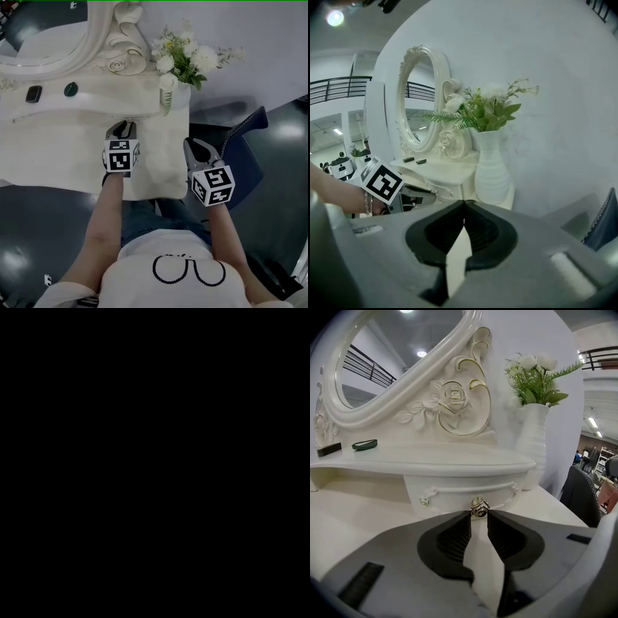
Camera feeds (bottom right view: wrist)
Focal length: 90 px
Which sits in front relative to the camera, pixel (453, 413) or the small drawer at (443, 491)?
the small drawer at (443, 491)
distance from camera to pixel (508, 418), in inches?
9.1 inches
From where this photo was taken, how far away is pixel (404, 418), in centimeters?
17.6 centimeters
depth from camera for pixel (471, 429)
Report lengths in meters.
0.200 meters
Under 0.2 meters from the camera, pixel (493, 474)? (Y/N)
Y
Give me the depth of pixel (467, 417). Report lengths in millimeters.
192 millimeters
